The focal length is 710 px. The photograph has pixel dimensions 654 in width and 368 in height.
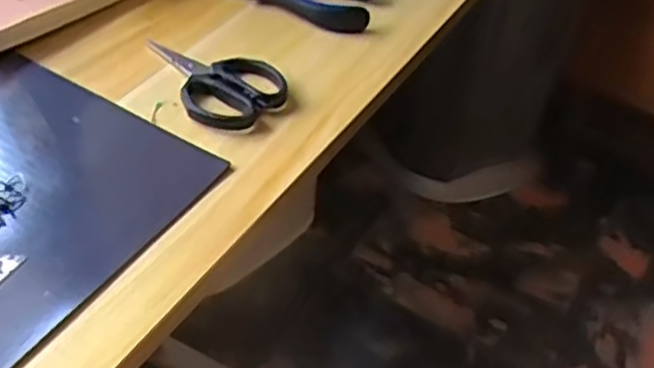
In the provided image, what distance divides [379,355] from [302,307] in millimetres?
172

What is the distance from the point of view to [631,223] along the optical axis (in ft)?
5.068

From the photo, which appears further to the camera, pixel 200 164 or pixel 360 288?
pixel 360 288

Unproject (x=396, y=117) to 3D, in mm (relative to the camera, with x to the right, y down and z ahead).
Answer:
(146, -139, 1511)

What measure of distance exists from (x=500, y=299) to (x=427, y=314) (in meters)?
0.144

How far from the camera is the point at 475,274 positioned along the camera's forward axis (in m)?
1.417

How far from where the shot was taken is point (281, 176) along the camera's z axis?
37.7 cm

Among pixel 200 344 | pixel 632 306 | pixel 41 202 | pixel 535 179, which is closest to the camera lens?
pixel 41 202

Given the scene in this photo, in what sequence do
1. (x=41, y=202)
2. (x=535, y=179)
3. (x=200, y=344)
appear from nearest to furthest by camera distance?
1. (x=41, y=202)
2. (x=200, y=344)
3. (x=535, y=179)

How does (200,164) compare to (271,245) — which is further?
(271,245)

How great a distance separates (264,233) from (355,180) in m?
0.228

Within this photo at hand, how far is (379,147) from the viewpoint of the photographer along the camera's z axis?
154.7cm

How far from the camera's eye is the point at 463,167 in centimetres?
157.5

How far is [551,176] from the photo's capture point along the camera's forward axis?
62.37 inches

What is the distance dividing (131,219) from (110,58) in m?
0.138

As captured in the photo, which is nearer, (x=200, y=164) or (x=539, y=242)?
(x=200, y=164)

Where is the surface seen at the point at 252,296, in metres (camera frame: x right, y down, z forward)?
(-0.137, 0.206, 1.294)

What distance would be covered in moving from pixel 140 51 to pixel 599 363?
1.115 m

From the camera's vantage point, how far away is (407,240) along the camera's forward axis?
145.4 centimetres

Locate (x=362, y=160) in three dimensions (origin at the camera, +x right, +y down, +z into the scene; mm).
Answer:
(76, -50, 1530)

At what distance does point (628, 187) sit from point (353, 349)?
746mm

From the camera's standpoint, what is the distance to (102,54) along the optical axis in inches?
17.26

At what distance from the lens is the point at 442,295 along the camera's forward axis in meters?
1.370
